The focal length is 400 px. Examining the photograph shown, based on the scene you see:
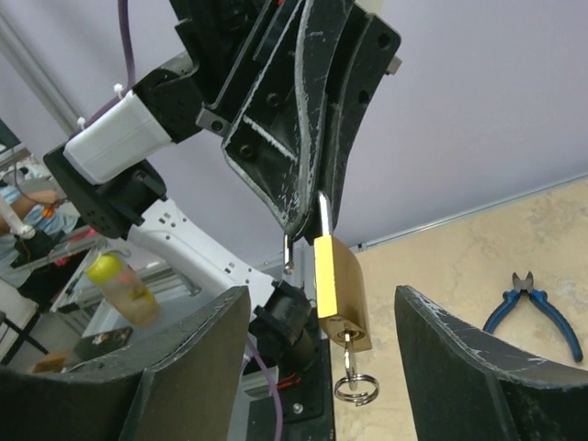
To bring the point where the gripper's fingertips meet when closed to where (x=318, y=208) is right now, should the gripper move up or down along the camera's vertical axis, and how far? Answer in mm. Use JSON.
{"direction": "up", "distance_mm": 33}

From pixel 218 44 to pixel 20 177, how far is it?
114.7 centimetres

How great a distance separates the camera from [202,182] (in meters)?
0.791

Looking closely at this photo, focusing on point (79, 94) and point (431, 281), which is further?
point (79, 94)

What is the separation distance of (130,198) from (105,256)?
36.6 cm

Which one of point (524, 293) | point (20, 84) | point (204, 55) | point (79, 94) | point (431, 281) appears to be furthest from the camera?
point (20, 84)

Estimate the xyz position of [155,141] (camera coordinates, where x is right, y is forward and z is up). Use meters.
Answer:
(-0.129, 0.386, 0.074)

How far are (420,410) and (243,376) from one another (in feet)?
1.937

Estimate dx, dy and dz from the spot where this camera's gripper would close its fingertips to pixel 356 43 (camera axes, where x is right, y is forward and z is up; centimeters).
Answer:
(2.1, 4.9, 11.6)

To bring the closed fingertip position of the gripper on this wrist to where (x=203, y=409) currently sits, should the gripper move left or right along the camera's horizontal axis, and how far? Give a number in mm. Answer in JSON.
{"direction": "left", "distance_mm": 31}

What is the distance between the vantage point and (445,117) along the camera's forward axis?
2.291ft

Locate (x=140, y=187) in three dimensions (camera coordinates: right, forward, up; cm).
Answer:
(-19.1, 51.5, 4.1)

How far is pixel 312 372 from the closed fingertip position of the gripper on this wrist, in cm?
49.0

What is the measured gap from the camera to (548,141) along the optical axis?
2.342 feet

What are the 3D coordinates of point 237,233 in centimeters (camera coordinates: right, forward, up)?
(-11.7, 85.7, -2.8)

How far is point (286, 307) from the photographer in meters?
0.544

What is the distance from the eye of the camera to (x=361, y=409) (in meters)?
0.527

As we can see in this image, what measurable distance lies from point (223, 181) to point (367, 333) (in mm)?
684

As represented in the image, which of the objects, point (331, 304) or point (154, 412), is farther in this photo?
point (331, 304)

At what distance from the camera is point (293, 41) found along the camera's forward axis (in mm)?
196

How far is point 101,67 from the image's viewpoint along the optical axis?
67.3cm

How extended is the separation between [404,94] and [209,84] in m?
0.469

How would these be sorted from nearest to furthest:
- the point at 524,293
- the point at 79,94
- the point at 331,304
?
the point at 331,304 → the point at 524,293 → the point at 79,94

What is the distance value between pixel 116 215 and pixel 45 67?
0.356m

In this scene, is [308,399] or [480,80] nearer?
[308,399]

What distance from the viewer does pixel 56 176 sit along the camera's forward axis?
1.535 ft

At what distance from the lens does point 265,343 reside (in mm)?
544
